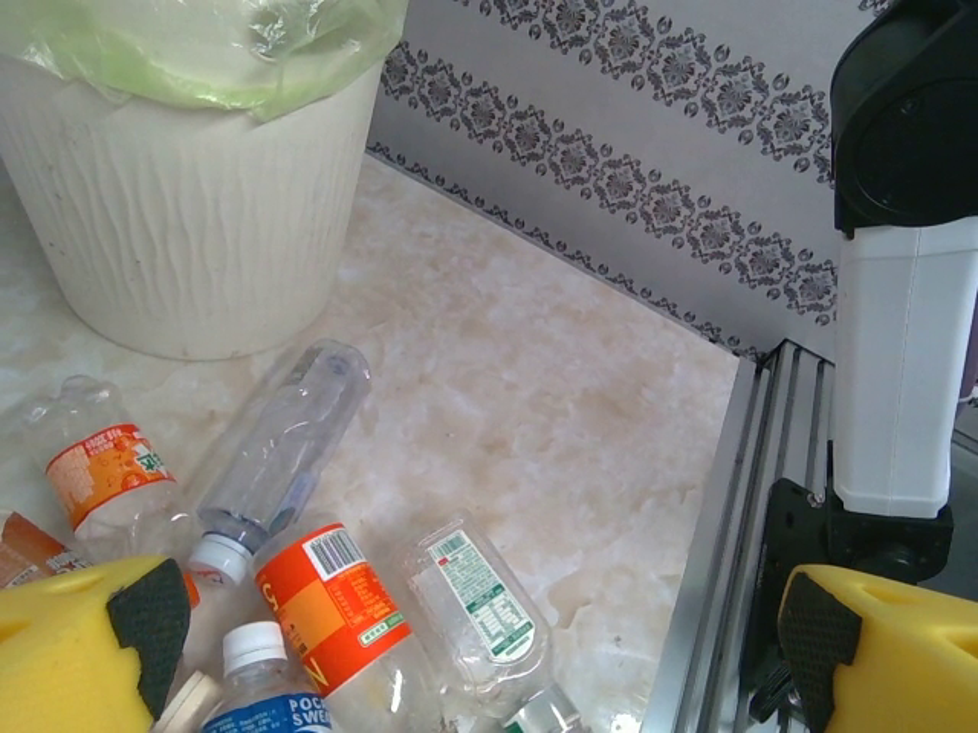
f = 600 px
For a 20 mm opening, is the red-orange label located at [333, 610] narrow enough? Write 1 for yes and 0 for no. 0
